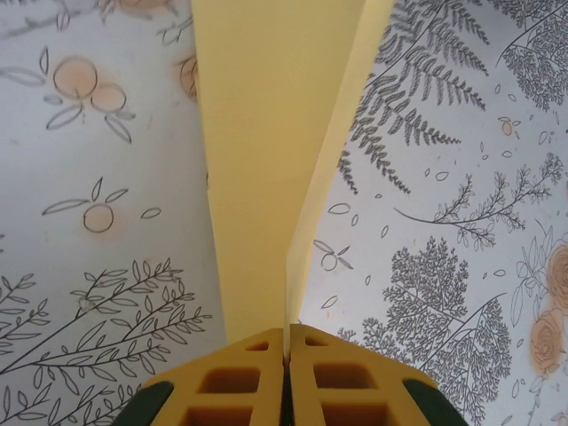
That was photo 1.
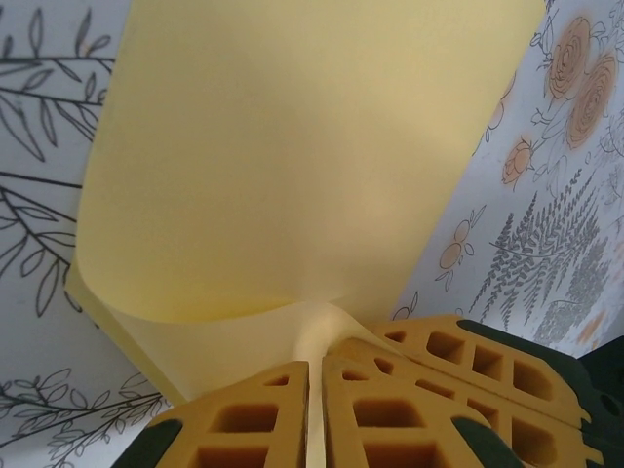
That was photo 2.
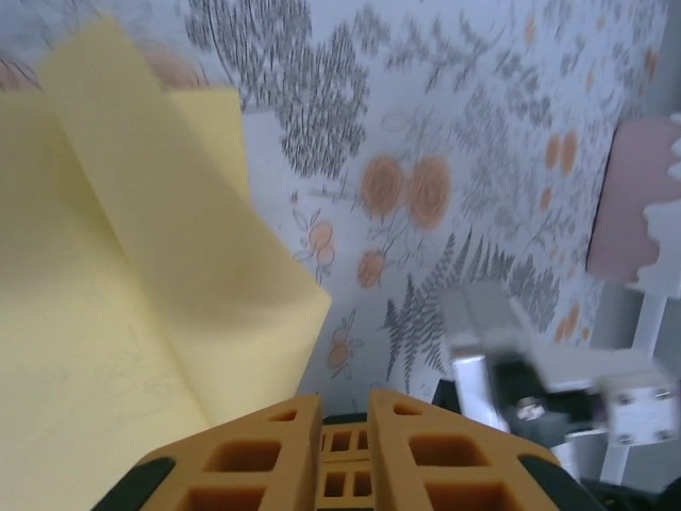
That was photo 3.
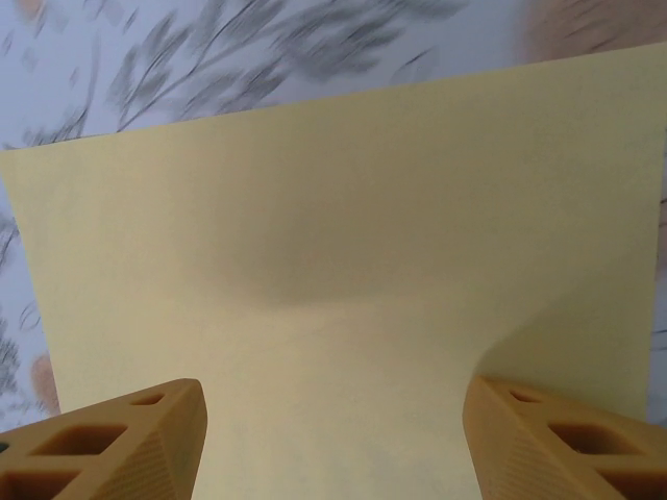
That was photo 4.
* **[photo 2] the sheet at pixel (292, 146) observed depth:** 8.0 cm
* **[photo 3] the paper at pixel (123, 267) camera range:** 12.2 cm
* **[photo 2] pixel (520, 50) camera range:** 11.7 cm
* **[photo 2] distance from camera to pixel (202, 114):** 6.6 cm
